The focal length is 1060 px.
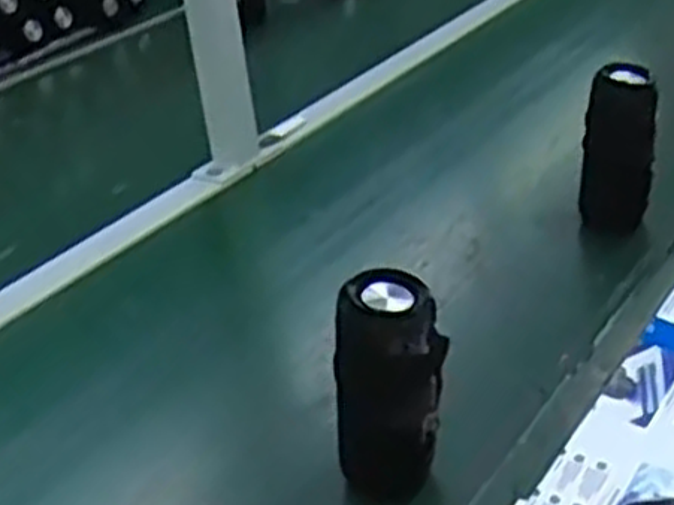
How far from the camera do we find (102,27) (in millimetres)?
1828

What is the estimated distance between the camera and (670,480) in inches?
26.89

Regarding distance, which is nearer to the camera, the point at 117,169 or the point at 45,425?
the point at 45,425

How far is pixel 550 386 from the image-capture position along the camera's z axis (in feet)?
2.663

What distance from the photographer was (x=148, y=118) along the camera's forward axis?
1819 mm

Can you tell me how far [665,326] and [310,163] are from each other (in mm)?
576

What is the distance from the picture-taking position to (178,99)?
1833mm

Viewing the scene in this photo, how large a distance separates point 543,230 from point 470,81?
475 mm

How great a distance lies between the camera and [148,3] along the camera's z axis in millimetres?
1933

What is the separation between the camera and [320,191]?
129.8cm

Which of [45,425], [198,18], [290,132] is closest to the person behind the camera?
[45,425]

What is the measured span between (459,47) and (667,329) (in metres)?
0.744

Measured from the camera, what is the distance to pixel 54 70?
176.7 cm

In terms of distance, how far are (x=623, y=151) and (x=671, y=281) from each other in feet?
0.471

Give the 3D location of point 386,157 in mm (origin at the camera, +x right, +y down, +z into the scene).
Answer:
(62, -120, 1339)

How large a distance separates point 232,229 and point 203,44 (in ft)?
0.693

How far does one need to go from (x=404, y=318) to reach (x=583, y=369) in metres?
0.206

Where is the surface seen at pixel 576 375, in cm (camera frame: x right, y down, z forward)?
(18.1, 9.3, 79.4)

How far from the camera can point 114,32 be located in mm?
1842

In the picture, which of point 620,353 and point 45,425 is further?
point 45,425

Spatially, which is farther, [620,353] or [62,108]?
[62,108]

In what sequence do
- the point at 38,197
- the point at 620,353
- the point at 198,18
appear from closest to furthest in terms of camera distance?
the point at 620,353 < the point at 198,18 < the point at 38,197

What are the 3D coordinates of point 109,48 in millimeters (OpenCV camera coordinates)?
(-377, -339, 1792)
